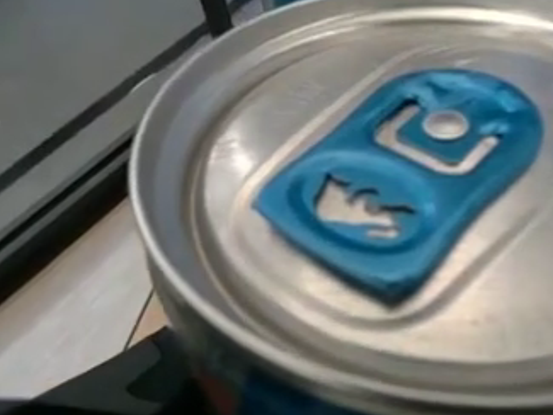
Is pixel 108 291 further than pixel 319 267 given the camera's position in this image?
Yes

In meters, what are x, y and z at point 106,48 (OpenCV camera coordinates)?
(-0.595, -0.563, 2.002)

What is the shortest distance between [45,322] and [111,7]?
2165 millimetres

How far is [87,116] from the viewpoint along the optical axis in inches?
69.55

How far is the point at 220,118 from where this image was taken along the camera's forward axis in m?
0.081

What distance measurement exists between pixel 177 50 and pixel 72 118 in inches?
16.43

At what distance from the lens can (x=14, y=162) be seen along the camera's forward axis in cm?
168.5

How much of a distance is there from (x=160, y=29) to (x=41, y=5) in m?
0.624

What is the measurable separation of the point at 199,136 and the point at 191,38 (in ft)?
6.478

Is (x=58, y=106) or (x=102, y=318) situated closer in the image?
(x=102, y=318)

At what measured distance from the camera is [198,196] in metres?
0.072

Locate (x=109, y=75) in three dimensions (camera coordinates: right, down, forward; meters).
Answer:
(-0.549, -0.439, 1.887)

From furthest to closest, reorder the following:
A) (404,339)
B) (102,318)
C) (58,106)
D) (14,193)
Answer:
(58,106) > (14,193) > (102,318) > (404,339)

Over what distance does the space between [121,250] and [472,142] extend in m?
0.231

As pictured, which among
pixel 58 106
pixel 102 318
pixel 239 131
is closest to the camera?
pixel 239 131

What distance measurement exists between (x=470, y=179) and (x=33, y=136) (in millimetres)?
1859

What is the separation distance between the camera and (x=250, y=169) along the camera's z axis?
0.073m

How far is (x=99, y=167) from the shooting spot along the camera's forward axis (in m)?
0.295

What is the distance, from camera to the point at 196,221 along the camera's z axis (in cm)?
6.9

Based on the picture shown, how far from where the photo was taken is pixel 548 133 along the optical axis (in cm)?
7.0

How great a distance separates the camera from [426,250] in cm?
6.0

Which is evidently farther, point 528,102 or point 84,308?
point 84,308

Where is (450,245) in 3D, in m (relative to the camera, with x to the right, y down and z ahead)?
(0.020, 0.004, 0.060)
